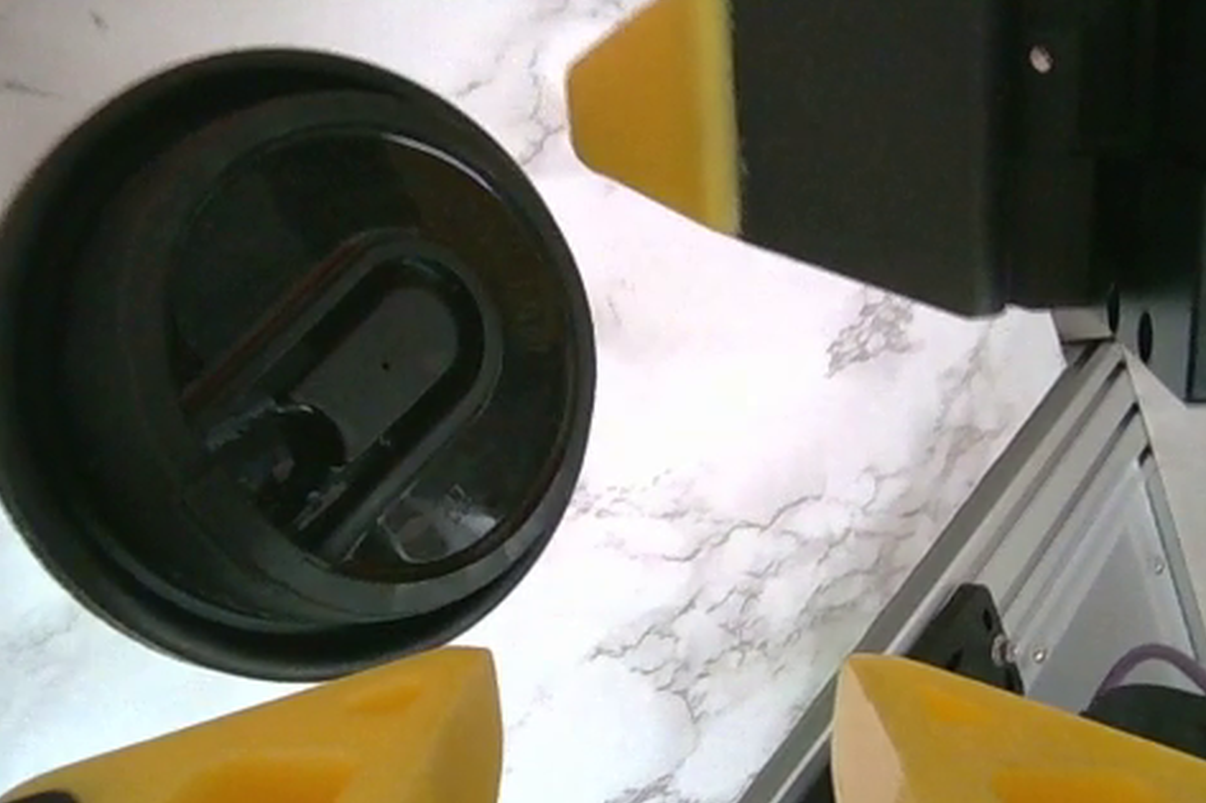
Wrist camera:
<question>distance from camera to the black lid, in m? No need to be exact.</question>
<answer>around 0.13 m</answer>
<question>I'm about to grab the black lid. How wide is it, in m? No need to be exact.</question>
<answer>around 0.08 m</answer>
